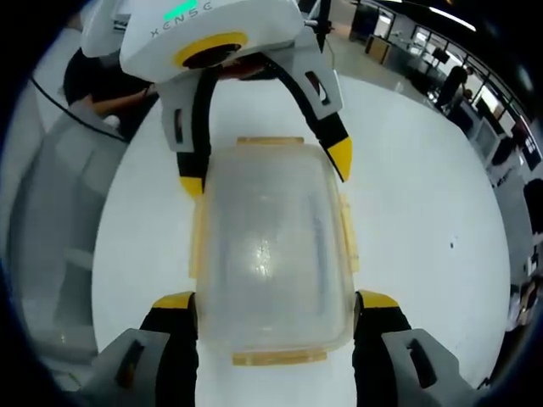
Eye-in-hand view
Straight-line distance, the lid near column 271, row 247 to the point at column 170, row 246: 13 centimetres.
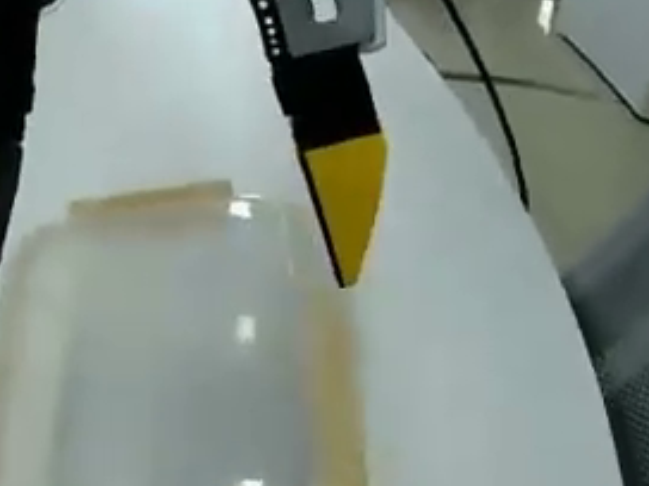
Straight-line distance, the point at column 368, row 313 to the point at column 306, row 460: 8 centimetres.
